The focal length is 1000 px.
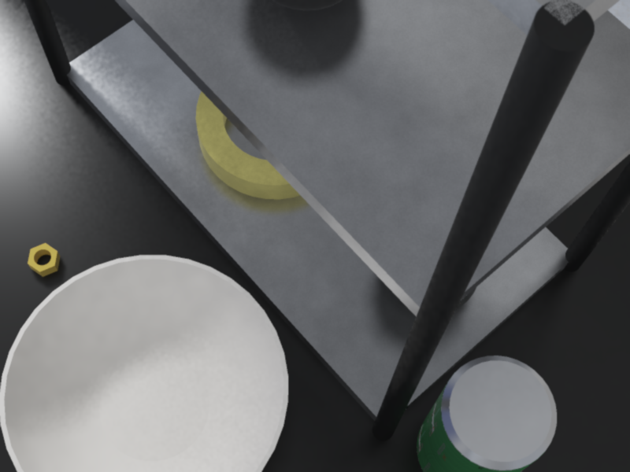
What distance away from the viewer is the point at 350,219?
0.472 meters

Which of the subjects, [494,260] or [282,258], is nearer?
[494,260]

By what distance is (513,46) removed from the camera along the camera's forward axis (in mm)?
511

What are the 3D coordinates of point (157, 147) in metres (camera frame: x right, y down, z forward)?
(-0.117, -0.066, 0.743)

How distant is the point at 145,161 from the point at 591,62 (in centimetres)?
35.4

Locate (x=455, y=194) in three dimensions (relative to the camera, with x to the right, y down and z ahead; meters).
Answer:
(0.067, -0.020, 0.478)

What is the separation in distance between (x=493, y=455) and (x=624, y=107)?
0.663 ft

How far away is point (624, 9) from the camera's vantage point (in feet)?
5.479

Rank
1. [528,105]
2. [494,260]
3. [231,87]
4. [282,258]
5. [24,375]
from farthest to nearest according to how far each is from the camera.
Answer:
1. [282,258]
2. [24,375]
3. [231,87]
4. [494,260]
5. [528,105]

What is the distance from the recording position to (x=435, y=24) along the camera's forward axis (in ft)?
1.690

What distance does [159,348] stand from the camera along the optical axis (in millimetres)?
693

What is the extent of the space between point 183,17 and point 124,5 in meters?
0.036

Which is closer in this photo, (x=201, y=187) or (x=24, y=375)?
(x=24, y=375)

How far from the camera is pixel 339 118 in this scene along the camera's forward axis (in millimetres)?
492

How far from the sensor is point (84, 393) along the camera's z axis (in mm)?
678

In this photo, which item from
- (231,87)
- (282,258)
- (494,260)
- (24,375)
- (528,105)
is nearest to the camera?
(528,105)

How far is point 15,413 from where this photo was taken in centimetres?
63.4

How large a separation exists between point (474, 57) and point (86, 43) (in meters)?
0.392

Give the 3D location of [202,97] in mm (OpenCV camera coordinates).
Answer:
(-82, -102, 733)

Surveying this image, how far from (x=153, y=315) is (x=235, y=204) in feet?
0.331

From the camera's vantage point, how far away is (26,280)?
2.342ft

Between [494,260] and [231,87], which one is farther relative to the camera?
[231,87]

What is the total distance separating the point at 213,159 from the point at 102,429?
0.666ft
